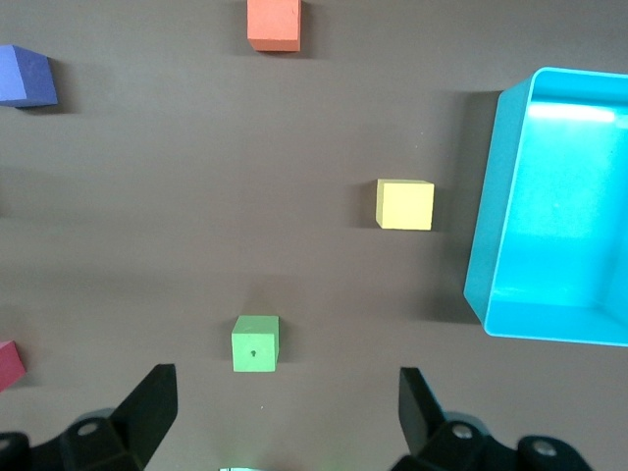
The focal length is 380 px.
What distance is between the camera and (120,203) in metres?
0.554

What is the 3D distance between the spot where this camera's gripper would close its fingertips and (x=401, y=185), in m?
0.363

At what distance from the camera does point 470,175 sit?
21.26 inches

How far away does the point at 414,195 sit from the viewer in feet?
1.591

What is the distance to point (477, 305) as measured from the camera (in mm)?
514

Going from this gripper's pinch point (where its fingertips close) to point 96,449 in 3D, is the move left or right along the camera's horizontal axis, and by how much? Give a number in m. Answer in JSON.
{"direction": "left", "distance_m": 0.046}

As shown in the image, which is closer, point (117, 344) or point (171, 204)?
point (171, 204)

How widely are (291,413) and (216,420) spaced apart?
0.423 feet

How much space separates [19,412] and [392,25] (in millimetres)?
847

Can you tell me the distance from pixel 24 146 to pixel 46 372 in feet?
1.193

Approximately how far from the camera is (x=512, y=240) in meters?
0.559

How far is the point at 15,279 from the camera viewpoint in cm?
58.3

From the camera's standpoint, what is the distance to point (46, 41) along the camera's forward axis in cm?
50.4

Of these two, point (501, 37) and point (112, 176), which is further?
point (112, 176)

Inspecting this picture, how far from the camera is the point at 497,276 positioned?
22.51 inches

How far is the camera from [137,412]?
4.59 inches

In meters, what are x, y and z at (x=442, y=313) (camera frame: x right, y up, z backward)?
(0.196, -0.119, -0.590)

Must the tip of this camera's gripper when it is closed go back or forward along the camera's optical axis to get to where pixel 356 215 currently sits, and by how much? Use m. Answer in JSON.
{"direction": "forward", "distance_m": 0.391}

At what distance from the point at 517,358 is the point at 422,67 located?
1.551 ft

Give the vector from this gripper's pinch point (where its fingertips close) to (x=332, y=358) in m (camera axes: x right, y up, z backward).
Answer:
(0.036, -0.136, -0.445)

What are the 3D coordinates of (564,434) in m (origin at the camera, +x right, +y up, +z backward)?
(0.422, -0.335, -0.640)

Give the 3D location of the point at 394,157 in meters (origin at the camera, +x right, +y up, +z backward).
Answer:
(0.111, 0.112, -0.535)

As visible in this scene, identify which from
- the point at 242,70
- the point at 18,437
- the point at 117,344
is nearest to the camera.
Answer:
the point at 18,437

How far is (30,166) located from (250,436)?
0.544 meters

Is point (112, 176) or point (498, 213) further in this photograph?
point (112, 176)

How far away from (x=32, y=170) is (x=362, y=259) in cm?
49.8

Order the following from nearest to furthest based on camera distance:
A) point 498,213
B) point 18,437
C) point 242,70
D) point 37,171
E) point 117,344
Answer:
point 18,437 → point 498,213 → point 242,70 → point 37,171 → point 117,344
